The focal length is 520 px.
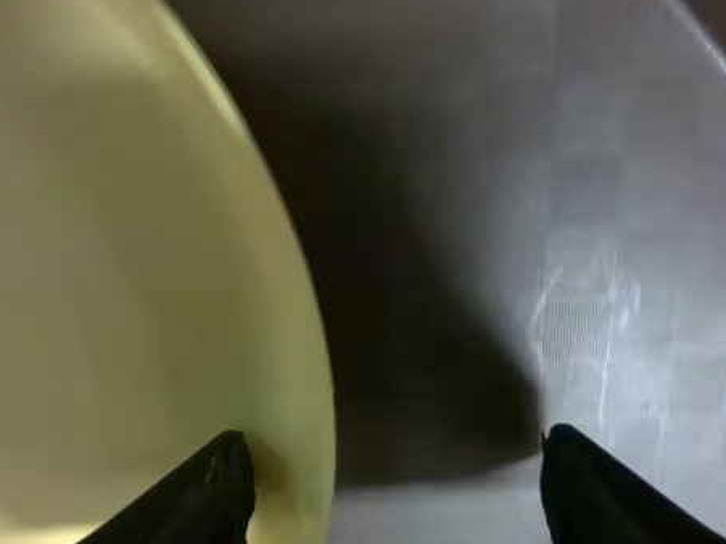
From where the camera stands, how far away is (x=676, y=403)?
0.317ft

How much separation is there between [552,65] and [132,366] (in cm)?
8.6

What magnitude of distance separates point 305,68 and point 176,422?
65 mm

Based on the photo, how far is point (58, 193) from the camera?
0.084 metres

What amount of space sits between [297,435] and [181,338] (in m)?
0.026

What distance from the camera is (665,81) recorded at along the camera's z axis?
0.264 feet

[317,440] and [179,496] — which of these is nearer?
[179,496]

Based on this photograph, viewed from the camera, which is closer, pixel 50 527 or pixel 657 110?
pixel 657 110

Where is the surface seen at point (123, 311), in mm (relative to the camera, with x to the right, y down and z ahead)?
(-40, 7, 90)

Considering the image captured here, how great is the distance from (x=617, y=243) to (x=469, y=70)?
3.9 cm

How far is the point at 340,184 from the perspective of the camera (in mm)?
85

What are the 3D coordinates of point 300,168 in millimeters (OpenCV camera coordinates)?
(-10, -17, 85)

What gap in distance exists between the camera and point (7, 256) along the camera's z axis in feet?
0.288

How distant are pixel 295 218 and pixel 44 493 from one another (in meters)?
0.072

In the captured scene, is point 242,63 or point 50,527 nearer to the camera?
point 242,63

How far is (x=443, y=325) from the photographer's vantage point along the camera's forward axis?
9.2cm

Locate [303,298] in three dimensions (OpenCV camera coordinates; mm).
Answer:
(-10, 4, 88)

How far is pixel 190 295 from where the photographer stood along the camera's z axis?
0.089 metres

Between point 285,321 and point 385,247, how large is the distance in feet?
0.069

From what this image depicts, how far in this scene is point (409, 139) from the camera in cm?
8.3

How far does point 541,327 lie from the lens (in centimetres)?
9.2
